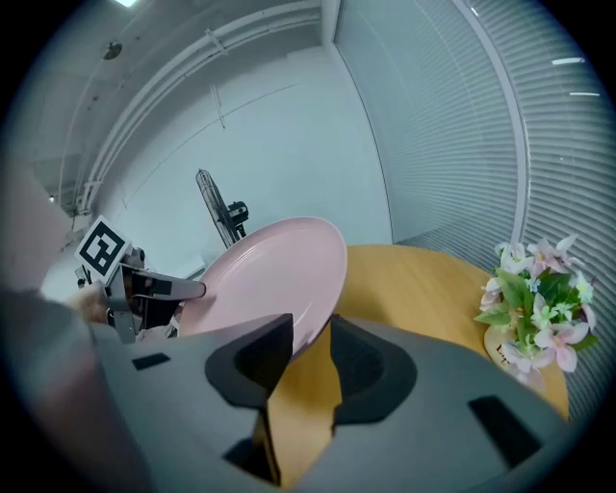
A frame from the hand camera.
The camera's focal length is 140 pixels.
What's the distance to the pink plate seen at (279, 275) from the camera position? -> about 173 mm
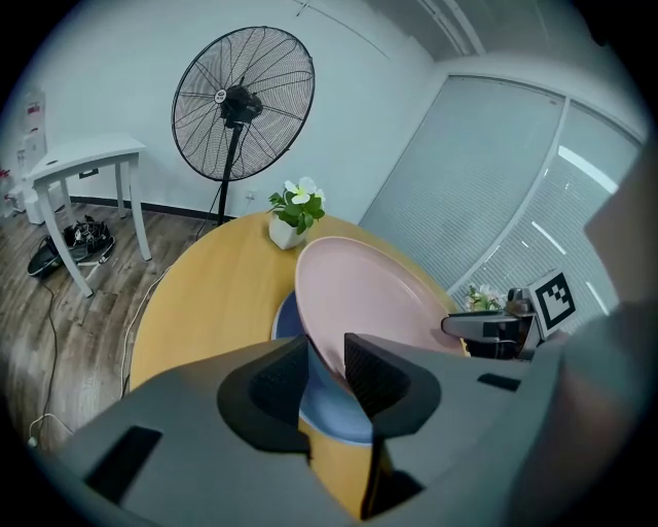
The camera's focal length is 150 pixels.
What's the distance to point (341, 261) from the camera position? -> about 182 mm
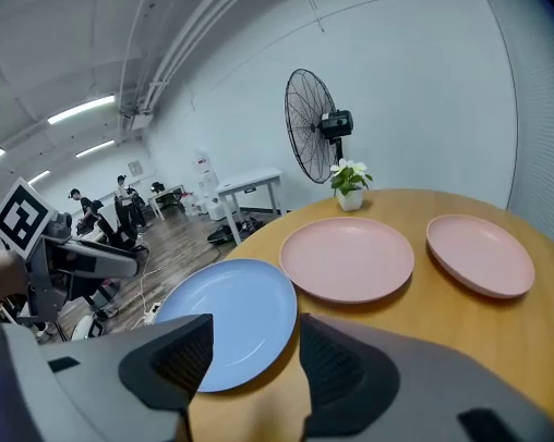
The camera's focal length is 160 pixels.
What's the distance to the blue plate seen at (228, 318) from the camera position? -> about 230 mm
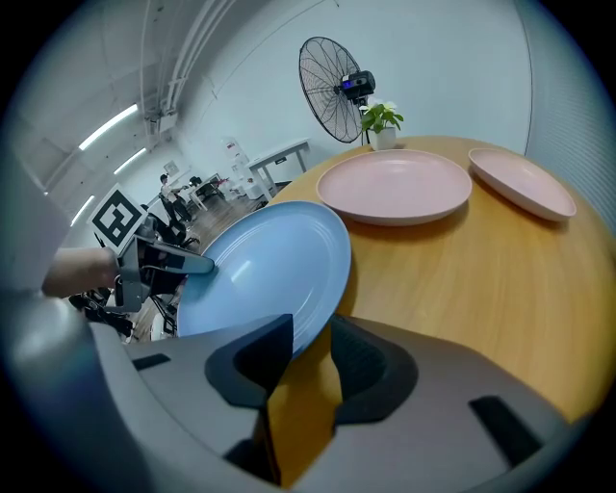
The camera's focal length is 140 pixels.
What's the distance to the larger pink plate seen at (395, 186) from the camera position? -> about 219 mm
